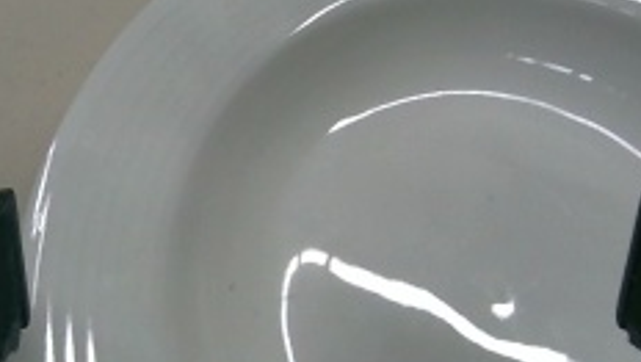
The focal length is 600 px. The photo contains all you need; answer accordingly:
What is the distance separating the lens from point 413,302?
14.6 centimetres

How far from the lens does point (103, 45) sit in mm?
175

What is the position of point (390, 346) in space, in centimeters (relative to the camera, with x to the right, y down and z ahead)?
(1.6, 3.8, 14.2)

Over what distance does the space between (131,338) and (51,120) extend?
79mm

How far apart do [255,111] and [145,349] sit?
0.06 meters

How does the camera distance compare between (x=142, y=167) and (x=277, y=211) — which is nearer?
(x=142, y=167)

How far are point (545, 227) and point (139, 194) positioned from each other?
0.10 metres

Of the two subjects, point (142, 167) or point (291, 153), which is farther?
point (291, 153)

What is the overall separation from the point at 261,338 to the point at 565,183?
8.8 centimetres

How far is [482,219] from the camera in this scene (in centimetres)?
15.6

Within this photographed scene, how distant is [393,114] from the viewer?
16.4 centimetres

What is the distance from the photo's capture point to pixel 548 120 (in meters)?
0.17

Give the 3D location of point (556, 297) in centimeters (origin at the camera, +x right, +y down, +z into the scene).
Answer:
(5.6, 2.8, 15.0)

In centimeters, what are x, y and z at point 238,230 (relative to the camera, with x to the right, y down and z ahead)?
(-2.0, 1.2, 14.4)

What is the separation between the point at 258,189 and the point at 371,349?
0.05 m

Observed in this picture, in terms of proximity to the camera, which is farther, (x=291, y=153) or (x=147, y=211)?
(x=291, y=153)

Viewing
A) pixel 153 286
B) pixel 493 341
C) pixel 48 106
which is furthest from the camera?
pixel 48 106

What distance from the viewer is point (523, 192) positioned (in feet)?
0.52

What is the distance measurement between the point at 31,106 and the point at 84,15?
35 millimetres

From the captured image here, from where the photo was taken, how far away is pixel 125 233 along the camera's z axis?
123 mm

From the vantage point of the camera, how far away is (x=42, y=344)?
0.11 m

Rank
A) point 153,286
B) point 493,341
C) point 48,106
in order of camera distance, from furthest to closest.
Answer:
1. point 48,106
2. point 493,341
3. point 153,286

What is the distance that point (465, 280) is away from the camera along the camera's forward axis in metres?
0.15
